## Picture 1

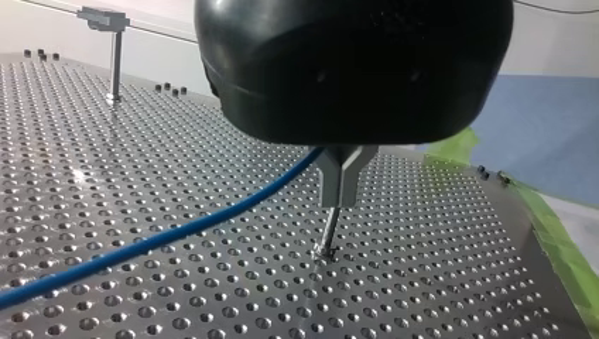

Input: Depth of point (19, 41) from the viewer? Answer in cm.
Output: 126.5cm
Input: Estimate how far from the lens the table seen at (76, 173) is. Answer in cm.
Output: 36.5cm
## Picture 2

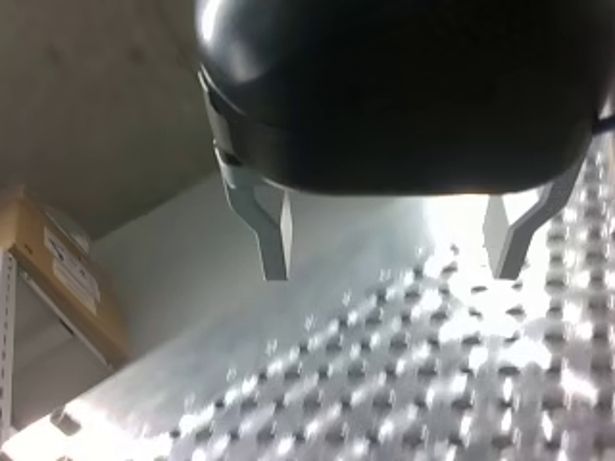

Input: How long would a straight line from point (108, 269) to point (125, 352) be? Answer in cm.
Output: 65.3cm
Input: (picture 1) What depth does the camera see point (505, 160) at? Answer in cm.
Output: 86.3cm
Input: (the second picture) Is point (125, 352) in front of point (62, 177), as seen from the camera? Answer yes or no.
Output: yes
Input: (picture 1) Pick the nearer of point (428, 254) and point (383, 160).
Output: point (428, 254)
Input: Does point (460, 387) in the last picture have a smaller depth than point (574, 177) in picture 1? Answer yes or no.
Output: yes
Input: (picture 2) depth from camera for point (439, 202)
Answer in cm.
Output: 28.8cm
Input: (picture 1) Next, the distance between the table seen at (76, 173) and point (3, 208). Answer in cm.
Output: 7.9cm
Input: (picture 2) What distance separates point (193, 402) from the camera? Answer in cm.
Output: 24.2cm
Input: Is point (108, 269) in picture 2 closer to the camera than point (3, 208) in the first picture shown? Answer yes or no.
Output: no
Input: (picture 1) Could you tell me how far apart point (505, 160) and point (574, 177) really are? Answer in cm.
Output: 12.4cm
